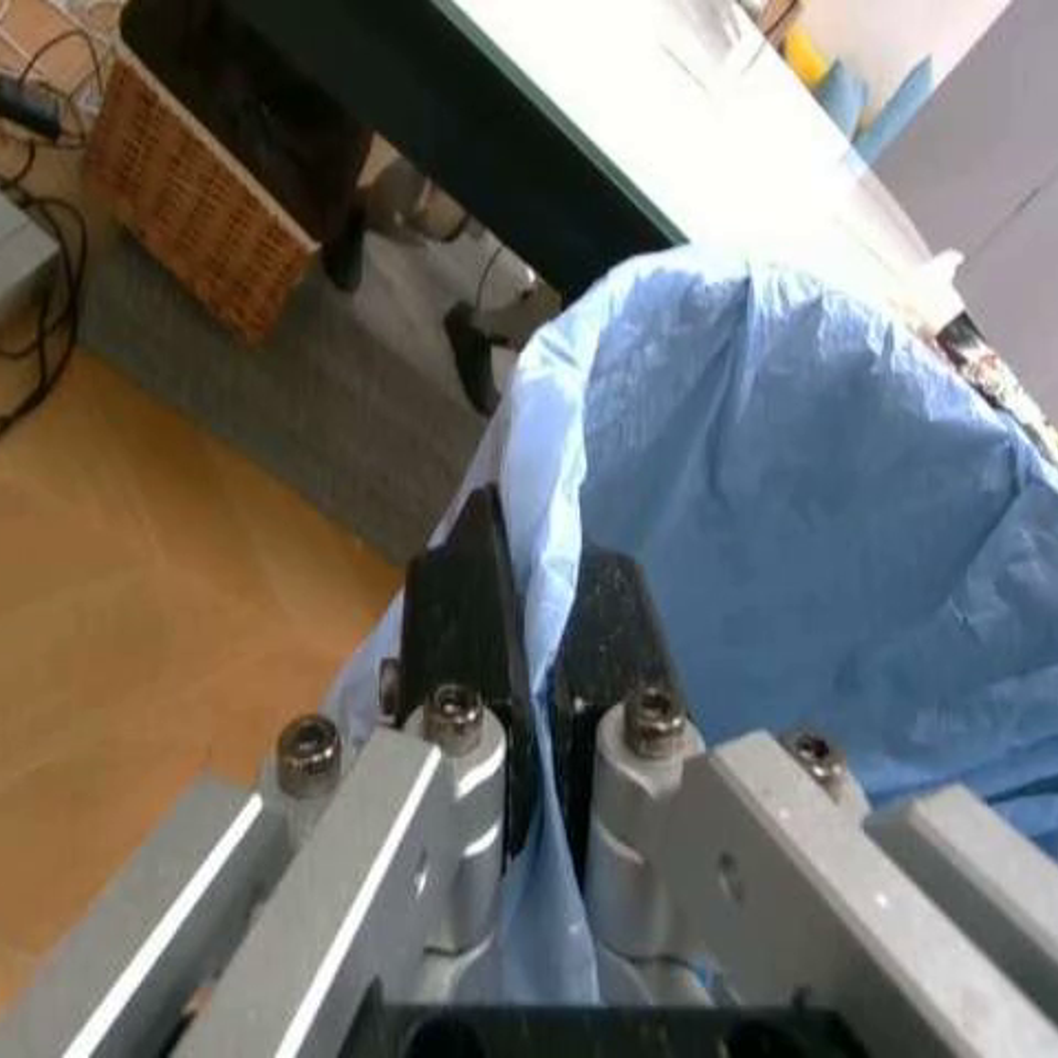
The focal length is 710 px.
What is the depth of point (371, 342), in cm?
122.8
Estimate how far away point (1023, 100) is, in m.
1.47
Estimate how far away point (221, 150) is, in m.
0.89
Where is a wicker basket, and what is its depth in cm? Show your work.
Location: (177, 188)
Endpoints: (140, 238), (229, 152)
Span in pixels = sqrt((229 - 140)^2 + (238 - 152)^2) = 124 px
Real span: about 16.9 cm
Distance from the camera = focal length * real span / span in pixels = 710 * 16.9 / 124 = 96.8 cm
